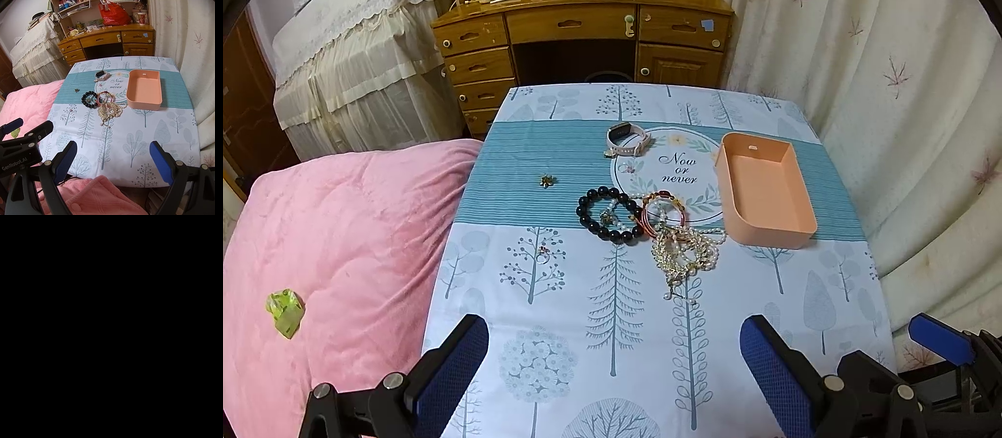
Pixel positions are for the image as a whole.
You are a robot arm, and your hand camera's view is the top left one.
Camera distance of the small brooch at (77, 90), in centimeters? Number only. 49.2
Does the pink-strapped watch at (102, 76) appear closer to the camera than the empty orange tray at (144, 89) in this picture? No.
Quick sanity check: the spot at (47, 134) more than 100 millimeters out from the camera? Yes.
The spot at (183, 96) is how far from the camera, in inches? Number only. 13.5
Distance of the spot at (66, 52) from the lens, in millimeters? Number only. 1159
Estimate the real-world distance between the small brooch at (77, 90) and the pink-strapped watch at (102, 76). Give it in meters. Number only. 0.148
